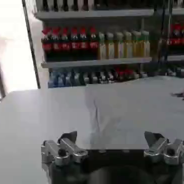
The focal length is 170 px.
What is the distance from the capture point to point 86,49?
1.302m

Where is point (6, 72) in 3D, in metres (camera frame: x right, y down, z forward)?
(-1.003, -0.227, 2.006)

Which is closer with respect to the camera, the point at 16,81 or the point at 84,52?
the point at 84,52

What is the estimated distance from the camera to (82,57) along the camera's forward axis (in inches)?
52.35

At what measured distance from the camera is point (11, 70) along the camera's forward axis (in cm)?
200.0

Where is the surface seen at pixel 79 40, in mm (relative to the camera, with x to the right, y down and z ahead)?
(-91, -393, 1278)

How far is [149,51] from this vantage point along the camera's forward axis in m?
1.342

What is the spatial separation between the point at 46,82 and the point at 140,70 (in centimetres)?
91.0

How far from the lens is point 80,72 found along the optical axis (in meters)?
1.526

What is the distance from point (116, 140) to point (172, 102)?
0.231 m

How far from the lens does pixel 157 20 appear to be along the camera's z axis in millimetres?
1205

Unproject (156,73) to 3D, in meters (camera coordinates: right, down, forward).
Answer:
(0.520, -0.151, 1.305)

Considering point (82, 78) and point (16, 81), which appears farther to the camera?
point (16, 81)

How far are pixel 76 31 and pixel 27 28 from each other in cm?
35.0

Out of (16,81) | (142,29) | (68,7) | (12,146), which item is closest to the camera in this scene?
(12,146)

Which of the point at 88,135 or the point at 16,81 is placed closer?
the point at 88,135

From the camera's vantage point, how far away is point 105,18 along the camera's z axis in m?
1.537

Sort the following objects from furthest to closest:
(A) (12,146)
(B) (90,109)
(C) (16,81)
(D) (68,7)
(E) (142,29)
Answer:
(C) (16,81) → (E) (142,29) → (D) (68,7) → (B) (90,109) → (A) (12,146)

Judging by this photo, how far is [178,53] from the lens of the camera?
4.415ft

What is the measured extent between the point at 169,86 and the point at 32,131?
0.448 metres

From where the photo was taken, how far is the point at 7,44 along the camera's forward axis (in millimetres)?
1895

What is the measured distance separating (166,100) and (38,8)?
1150mm

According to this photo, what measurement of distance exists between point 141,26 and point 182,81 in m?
1.186
